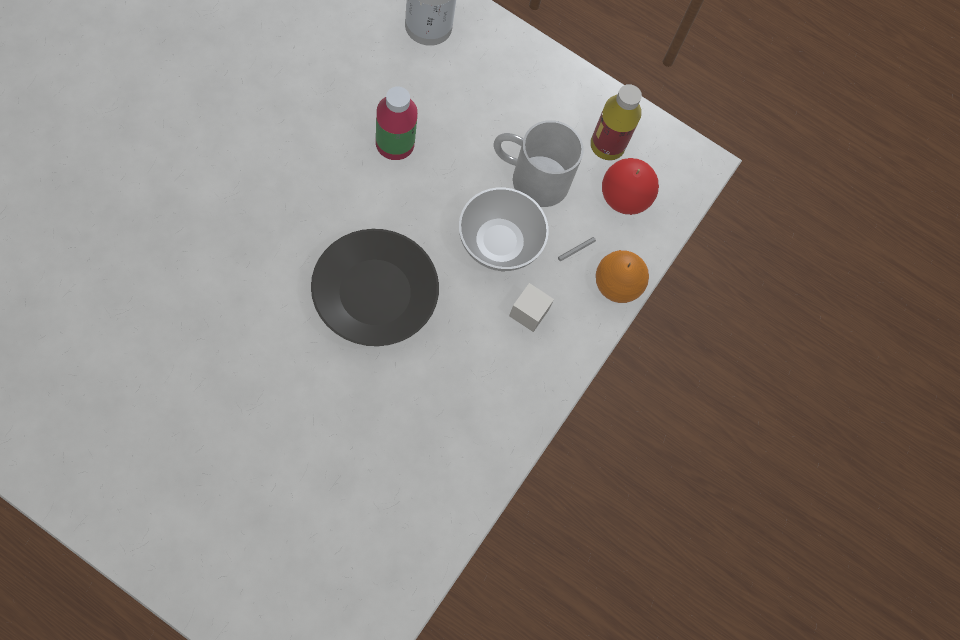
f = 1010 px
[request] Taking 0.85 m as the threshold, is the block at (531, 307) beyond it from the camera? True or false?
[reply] True
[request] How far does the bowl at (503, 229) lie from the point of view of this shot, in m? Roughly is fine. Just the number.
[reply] 1.3
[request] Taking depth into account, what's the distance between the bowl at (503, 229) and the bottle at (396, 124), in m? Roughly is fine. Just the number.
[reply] 0.2
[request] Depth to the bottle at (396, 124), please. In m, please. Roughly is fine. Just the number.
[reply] 1.3
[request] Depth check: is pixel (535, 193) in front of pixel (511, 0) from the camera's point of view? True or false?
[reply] True
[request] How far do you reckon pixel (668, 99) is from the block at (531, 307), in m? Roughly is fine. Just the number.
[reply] 1.5
